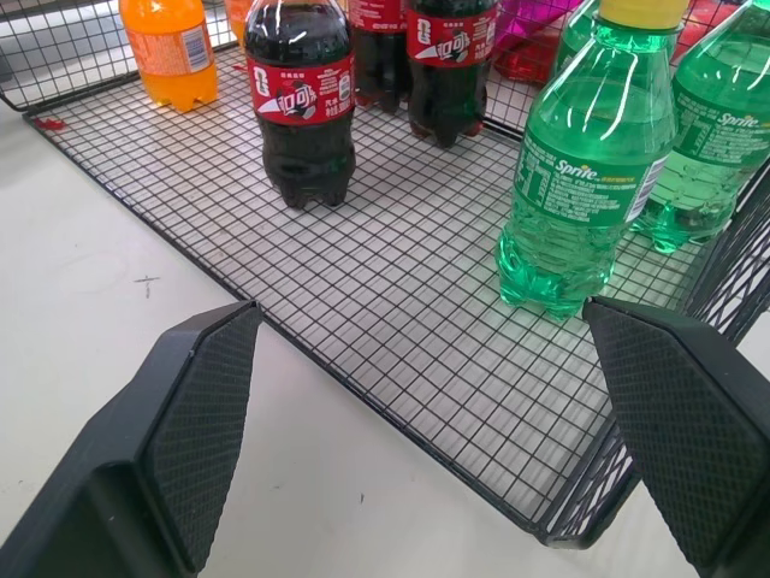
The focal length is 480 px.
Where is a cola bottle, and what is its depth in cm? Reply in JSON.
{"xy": [450, 33], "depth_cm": 30.8}
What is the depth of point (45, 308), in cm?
26.5
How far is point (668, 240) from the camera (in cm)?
30.2
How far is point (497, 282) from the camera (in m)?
0.293
